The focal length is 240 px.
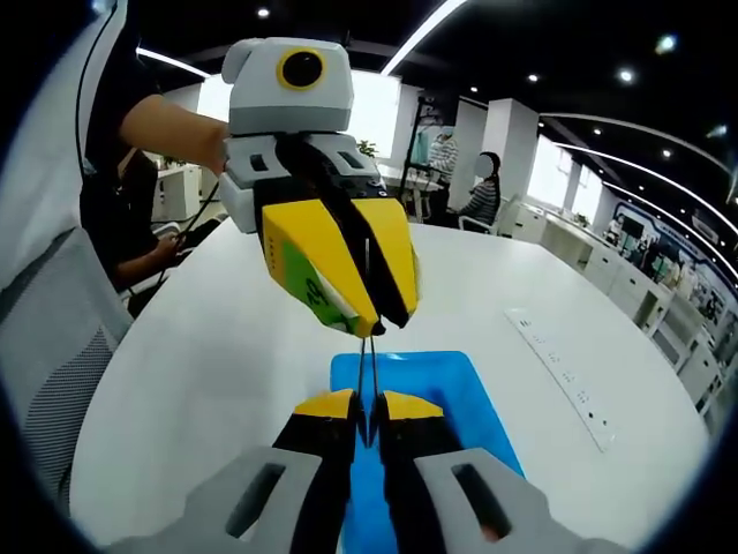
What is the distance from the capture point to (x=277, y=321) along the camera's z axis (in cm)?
28.1

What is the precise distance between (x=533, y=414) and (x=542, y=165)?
5677mm

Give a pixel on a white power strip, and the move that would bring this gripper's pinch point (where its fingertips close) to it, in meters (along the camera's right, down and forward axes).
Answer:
(565, 375), offset (0.278, 0.073, 0.122)

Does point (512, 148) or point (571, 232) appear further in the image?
point (512, 148)

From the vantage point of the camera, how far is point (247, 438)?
0.15 metres

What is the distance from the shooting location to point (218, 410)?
0.535ft

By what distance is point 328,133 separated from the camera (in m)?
0.13

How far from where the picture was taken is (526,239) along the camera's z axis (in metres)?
2.70

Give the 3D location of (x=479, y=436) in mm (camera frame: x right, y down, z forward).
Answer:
(88, 125, 154)

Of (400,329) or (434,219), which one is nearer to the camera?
(400,329)

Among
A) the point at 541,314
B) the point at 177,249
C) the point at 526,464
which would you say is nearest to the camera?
the point at 526,464

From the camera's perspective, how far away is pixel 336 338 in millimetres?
274

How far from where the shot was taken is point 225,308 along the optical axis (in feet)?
0.91

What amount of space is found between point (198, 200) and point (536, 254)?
379.1 cm

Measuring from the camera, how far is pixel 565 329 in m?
0.35

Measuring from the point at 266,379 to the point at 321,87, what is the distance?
0.24 m

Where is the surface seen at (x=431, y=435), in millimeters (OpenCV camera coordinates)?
(21, 52, 70)

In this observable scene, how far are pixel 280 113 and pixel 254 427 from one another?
229mm
